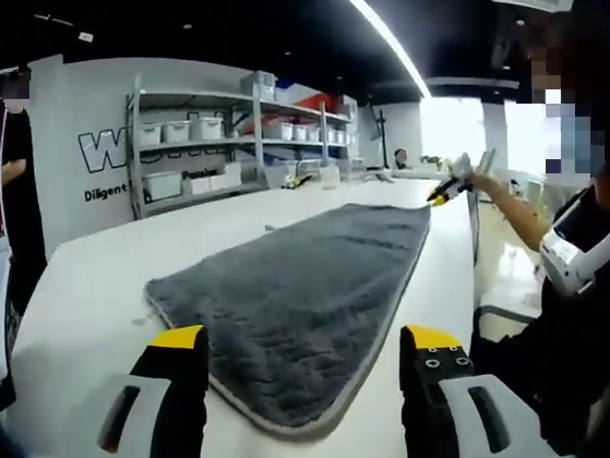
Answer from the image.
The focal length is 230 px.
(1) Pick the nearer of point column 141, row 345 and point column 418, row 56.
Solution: Out of point column 141, row 345 and point column 418, row 56, closest to the camera is point column 141, row 345.
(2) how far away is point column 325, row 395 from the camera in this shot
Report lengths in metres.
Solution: Relative to the camera, point column 325, row 395 sits at a depth of 0.14 metres.
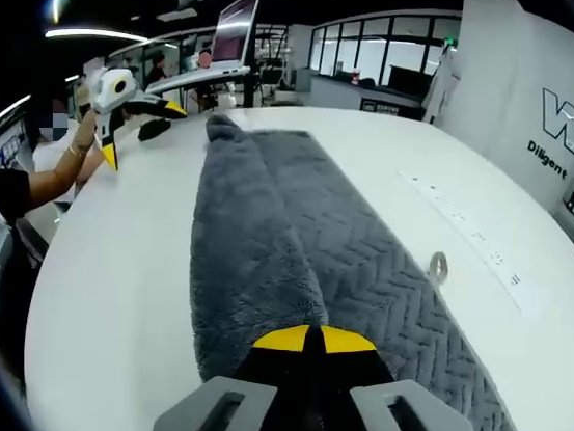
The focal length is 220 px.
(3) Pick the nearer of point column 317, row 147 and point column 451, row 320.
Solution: Out of point column 317, row 147 and point column 451, row 320, closest to the camera is point column 451, row 320.
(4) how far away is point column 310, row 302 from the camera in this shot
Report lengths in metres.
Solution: Relative to the camera, point column 310, row 302 sits at a depth of 0.14 metres.
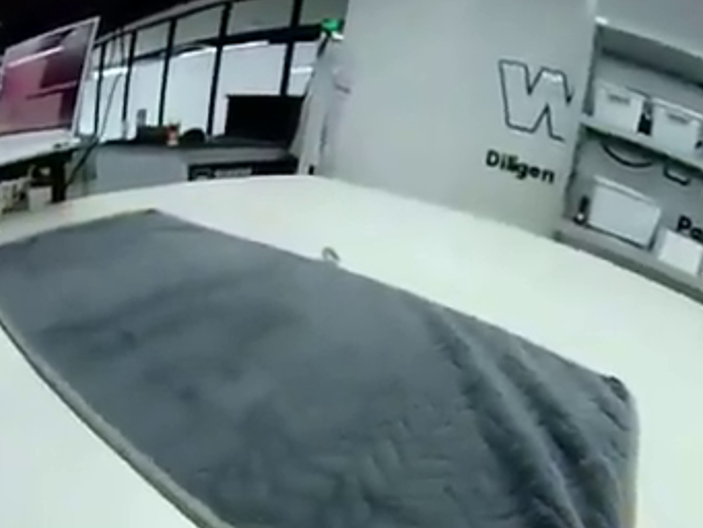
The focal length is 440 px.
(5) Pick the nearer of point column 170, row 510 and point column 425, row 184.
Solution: Out of point column 170, row 510 and point column 425, row 184, closest to the camera is point column 170, row 510.
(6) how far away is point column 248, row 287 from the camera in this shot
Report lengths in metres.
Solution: Relative to the camera, point column 248, row 287 sits at a depth of 0.41 metres.
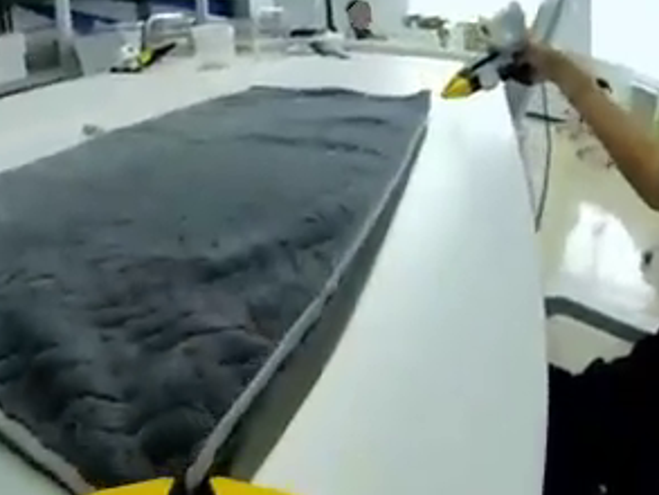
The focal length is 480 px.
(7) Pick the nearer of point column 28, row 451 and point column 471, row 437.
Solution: Out of point column 28, row 451 and point column 471, row 437, closest to the camera is point column 28, row 451.
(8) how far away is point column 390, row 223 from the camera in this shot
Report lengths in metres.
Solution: Relative to the camera, point column 390, row 223 sits at a depth of 0.30 metres.
